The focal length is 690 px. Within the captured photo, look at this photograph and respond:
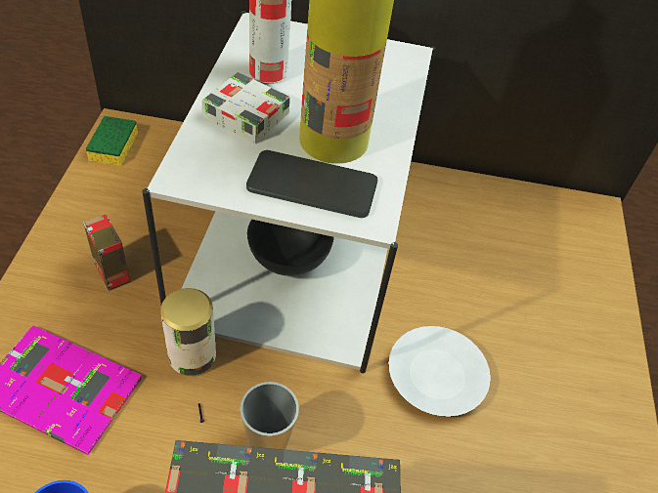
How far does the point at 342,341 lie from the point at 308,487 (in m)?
0.428

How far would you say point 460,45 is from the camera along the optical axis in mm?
1088

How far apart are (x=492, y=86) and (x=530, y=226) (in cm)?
24.9

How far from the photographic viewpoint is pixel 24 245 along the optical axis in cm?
107.0

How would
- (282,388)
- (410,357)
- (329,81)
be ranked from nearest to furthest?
(329,81), (282,388), (410,357)

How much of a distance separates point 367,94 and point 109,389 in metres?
0.515

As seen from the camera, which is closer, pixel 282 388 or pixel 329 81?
pixel 329 81

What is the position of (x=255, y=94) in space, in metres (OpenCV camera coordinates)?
(-0.093, -0.194, 0.872)

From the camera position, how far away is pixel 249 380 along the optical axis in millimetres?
956

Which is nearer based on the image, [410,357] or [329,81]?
[329,81]

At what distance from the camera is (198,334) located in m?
0.876

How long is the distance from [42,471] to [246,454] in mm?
396

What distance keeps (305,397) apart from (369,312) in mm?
168

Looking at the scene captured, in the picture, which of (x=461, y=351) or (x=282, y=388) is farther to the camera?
(x=461, y=351)

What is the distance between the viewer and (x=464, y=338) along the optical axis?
1012 mm

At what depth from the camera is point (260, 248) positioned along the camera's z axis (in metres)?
1.079

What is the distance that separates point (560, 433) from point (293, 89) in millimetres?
592

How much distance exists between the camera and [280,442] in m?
0.833

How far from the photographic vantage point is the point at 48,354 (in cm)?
94.2

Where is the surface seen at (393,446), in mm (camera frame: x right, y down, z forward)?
(85, 264, 913)

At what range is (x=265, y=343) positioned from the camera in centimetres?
98.6

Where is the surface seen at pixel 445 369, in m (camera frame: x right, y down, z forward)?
(0.166, 0.176, 0.991)

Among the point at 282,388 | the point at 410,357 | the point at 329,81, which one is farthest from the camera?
the point at 410,357
